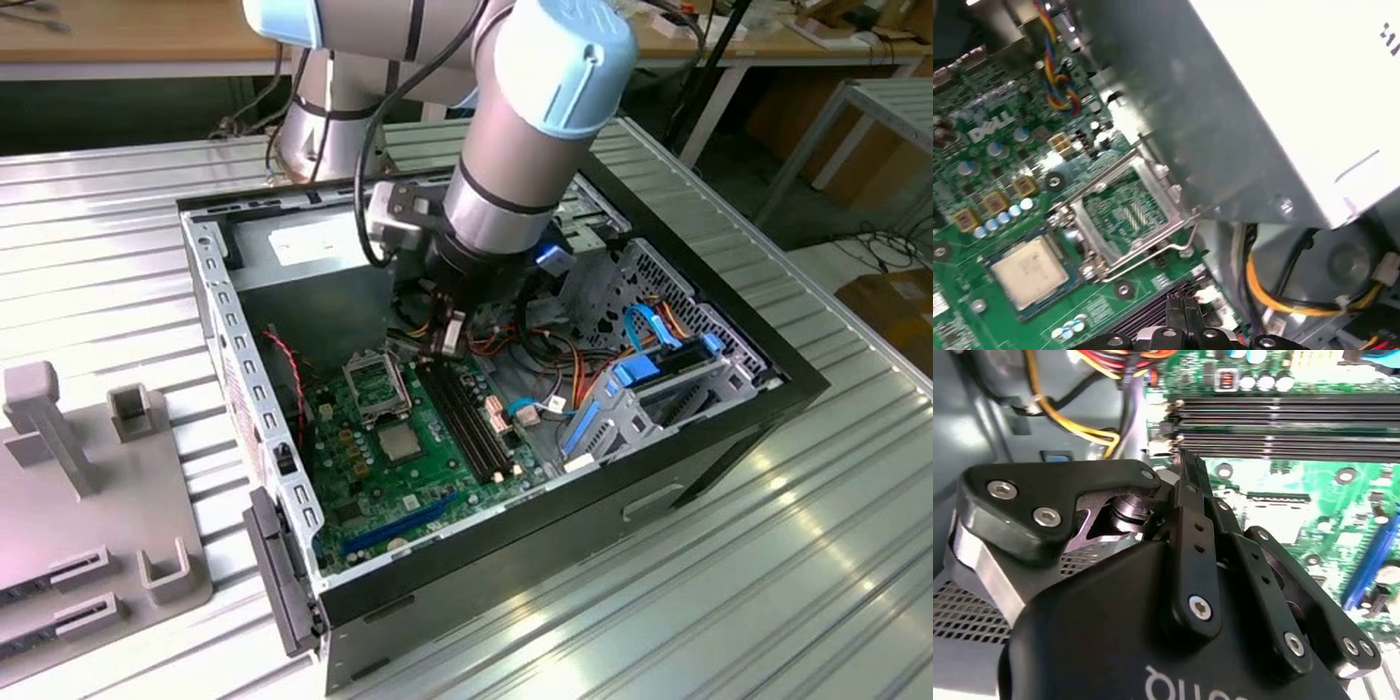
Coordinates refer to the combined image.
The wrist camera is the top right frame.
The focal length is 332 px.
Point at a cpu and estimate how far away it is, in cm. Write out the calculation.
Pixel: (1030, 272)
Endpoints: (1003, 289), (1056, 255)
Size in pixels = √((1056 − 1003)² + (289 − 255)²) = 63 px
Actual size ≈ 3.4 cm
Depth = focal length × actual size ÷ size in pixels = 332 × 3.4 ÷ 63 = 17.9 cm
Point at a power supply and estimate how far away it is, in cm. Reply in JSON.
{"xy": [1303, 100], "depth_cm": 5.9}
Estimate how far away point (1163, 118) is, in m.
0.13
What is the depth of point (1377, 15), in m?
0.06
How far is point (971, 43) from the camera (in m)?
0.14
